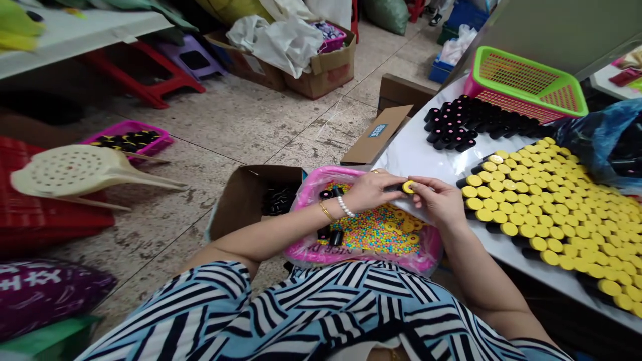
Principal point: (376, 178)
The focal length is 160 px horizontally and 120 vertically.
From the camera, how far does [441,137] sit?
0.38m

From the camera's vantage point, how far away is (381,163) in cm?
37.1

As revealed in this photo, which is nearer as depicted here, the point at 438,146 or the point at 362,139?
the point at 438,146

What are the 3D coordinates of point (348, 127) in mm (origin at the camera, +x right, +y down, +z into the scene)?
(-212, -512, 1221)

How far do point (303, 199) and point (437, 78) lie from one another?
2017 mm

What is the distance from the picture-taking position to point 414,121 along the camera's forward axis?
1.447 feet

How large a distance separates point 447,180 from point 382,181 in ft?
0.61

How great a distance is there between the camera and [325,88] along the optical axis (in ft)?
4.05

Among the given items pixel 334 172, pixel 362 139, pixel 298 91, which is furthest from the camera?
pixel 298 91

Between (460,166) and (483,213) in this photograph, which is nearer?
(483,213)

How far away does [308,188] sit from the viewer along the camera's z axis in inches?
13.79

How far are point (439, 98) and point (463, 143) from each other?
0.24m

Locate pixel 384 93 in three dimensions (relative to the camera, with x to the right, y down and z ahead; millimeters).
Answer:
(47, -648, 929)

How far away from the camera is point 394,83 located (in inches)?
32.63

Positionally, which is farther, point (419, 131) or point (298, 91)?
point (298, 91)

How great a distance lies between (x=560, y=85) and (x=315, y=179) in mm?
841

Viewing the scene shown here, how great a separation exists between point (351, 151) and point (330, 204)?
1.628 ft

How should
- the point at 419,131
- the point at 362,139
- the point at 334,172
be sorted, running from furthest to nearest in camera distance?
the point at 362,139 > the point at 419,131 > the point at 334,172

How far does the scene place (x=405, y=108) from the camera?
0.81 meters

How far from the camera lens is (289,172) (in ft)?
3.67

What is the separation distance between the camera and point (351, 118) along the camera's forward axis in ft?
4.19

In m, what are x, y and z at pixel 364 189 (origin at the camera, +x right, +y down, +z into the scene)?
(-0.021, 0.025, 0.278)

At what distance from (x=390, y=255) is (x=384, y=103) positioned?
1091 millimetres
